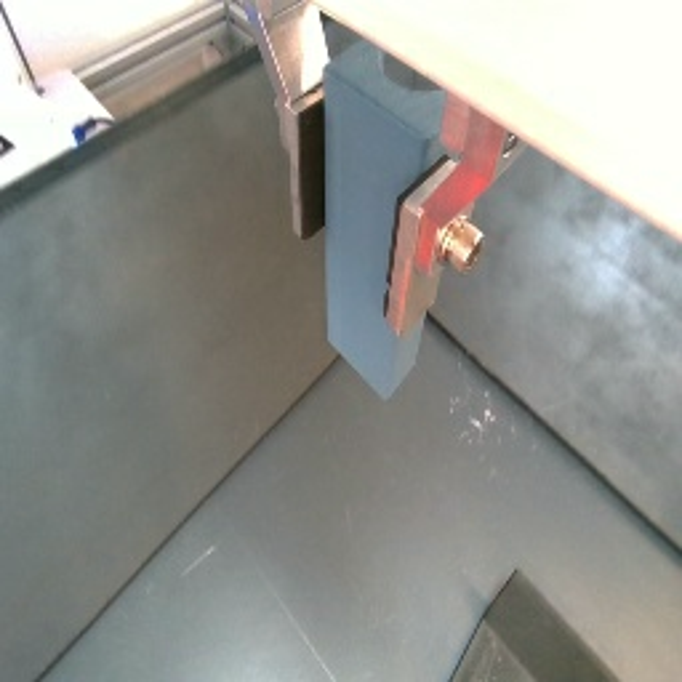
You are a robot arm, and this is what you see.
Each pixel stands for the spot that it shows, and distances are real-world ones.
* **est. distance point <478, 43> to point <270, 592>:** 323 mm
* **point <416, 30> z-depth:** 78 mm
* **3D distance between point <225, 225> and point <177, 57>:** 528 mm
* **point <225, 225> distance from lens:** 345 mm
* **camera-to-point <579, 337> distance:** 374 mm
